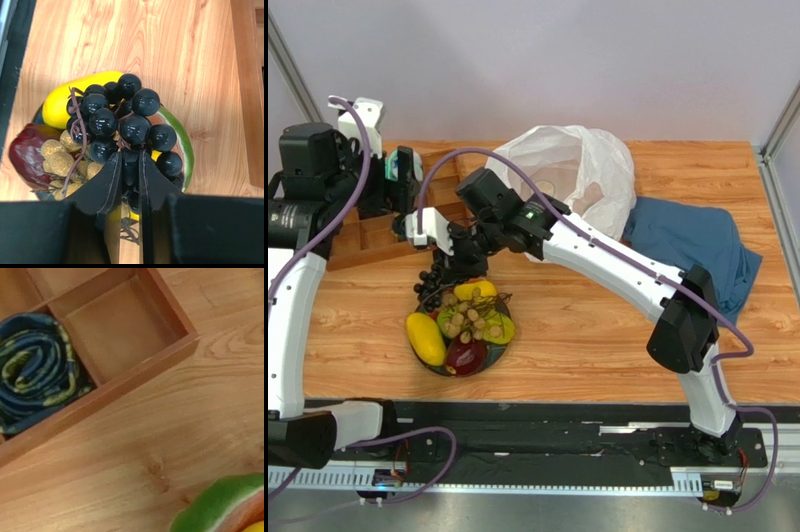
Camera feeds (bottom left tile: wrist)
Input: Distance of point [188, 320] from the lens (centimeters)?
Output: 46.1 centimeters
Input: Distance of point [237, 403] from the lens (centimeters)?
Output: 49.7 centimeters
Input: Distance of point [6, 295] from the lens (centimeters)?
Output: 51.3 centimeters
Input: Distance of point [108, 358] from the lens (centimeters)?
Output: 50.1 centimeters
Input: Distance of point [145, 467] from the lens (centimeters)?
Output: 48.7 centimeters
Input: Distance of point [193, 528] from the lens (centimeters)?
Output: 41.3 centimeters
